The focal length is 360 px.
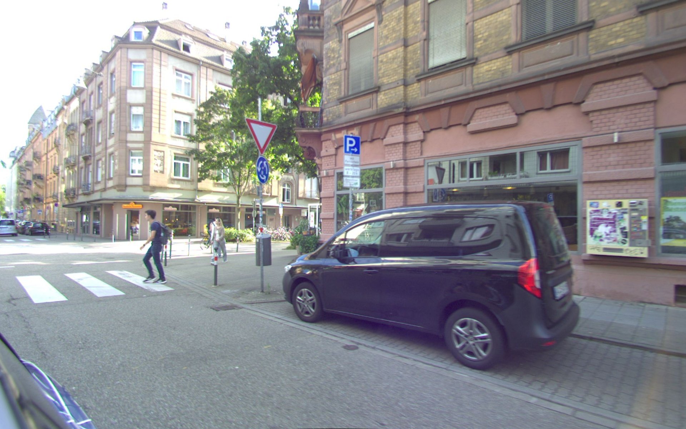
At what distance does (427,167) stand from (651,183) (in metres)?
4.59

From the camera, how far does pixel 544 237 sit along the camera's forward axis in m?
3.61

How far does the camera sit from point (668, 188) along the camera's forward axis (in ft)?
20.6

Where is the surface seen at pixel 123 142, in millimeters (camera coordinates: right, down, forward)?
(-17286, -5504, 28713)

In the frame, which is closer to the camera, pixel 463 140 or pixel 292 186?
pixel 463 140

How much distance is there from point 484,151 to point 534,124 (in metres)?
1.16

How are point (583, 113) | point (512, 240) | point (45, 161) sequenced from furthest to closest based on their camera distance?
point (45, 161), point (583, 113), point (512, 240)

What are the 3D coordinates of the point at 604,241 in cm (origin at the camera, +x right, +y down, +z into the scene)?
(495, 51, 663)

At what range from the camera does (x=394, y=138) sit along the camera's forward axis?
1012 cm

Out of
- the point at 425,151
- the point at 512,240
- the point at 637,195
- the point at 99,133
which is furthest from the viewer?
the point at 99,133

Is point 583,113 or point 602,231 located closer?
point 602,231

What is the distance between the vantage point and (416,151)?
32.2 feet

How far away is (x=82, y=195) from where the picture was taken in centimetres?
3695

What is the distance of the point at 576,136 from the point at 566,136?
0.18 m

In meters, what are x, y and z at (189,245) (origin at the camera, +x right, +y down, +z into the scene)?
(-6.85, 1.45, 16.47)

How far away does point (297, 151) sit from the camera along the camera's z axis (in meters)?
22.7

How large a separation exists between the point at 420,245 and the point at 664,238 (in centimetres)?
521

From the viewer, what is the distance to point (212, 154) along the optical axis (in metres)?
27.0

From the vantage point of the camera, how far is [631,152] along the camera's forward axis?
663 cm

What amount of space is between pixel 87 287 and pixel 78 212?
124 feet

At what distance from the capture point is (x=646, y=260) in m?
6.41

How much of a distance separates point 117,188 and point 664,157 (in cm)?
3237

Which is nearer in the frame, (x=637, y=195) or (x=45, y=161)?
(x=637, y=195)
